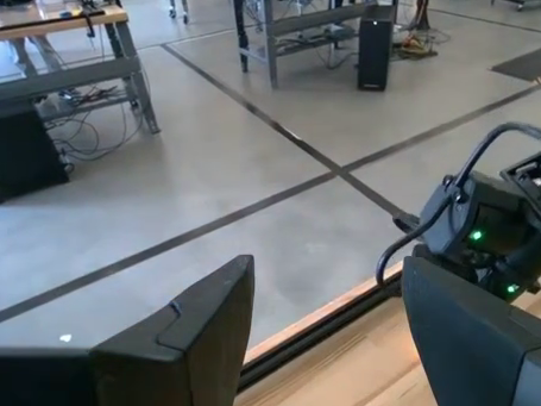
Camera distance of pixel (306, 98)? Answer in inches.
approx. 139.7 inches
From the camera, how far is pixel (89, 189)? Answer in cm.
approx. 261.5 centimetres
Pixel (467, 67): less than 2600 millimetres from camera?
no
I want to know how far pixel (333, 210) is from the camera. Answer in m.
approx. 2.239 metres
